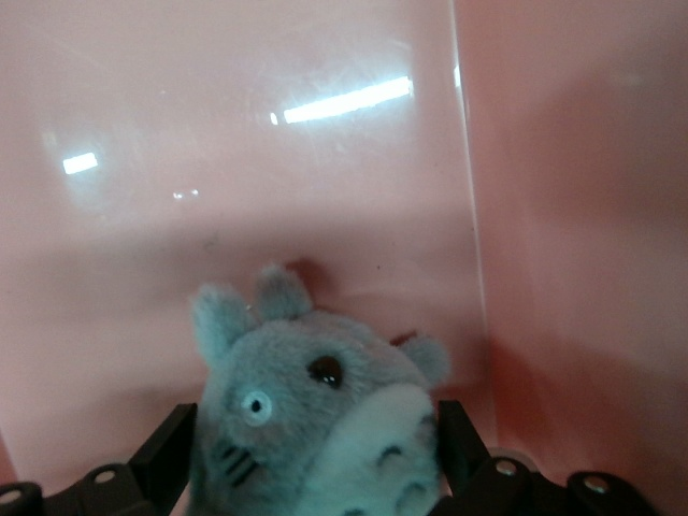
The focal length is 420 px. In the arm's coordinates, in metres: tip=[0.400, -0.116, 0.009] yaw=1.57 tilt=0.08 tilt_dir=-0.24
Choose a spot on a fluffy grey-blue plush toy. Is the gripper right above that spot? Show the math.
Fluffy grey-blue plush toy: at (316, 419)
Where the gripper would land: (321, 394)
Gap right in the image ~ 0.003 m
Gap up in the image ~ 0.024 m (as if seen from straight overhead; perspective puts the point's pixel below the landing spot)
Image right, in the arm's axes = (cos(yaw), sin(yaw)) = (cos(1.57), sin(1.57)) = (0.001, 1.000)
Image up, in the arm's axes = (-sin(yaw), cos(yaw)) = (-1.000, 0.001)
Move = gap right * image right + gap up * image up = 0.003 * (0.001, 1.000) + 0.024 * (-1.000, 0.001) = (-0.024, 0.003) m
New position = tip + move = (0.400, -0.116) + (-0.024, 0.003) = (0.376, -0.113) m
Distance to move = sqrt((-0.024)**2 + 0.003**2) = 0.024 m
Lined up (within 0.02 m)? 0.024 >= 0.02, so no
